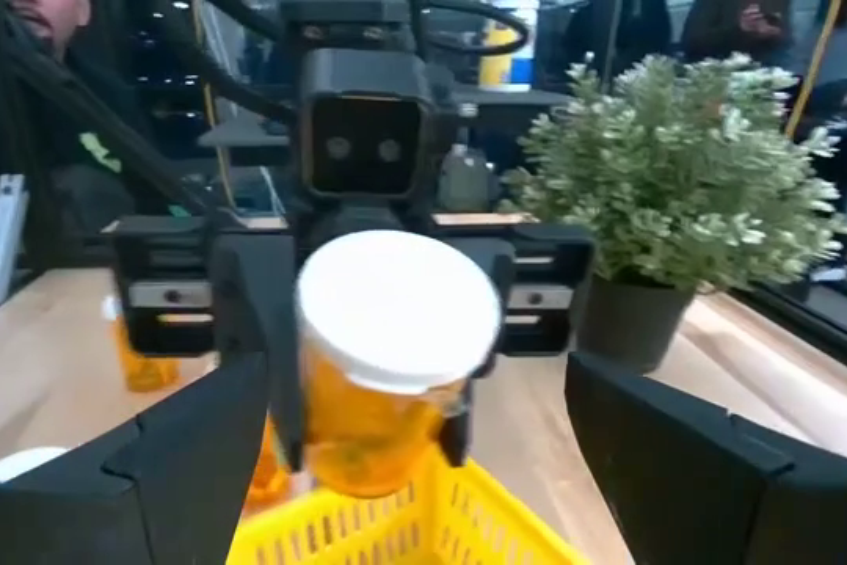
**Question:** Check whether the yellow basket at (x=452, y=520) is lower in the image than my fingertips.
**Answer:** Yes.

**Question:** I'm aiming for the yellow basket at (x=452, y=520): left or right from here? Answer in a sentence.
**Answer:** With the gripper as reference, the yellow basket at (x=452, y=520) sits to the right.

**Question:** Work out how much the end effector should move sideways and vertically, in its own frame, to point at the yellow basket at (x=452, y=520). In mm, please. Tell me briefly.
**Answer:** It's 23 millimeters right and 121 millimeters down.

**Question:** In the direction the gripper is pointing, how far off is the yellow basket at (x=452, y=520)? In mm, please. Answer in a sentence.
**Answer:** The axial distance from the jaws to the yellow basket at (x=452, y=520) is 78 millimeters.

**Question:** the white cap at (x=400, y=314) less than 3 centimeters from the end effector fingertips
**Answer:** Yes

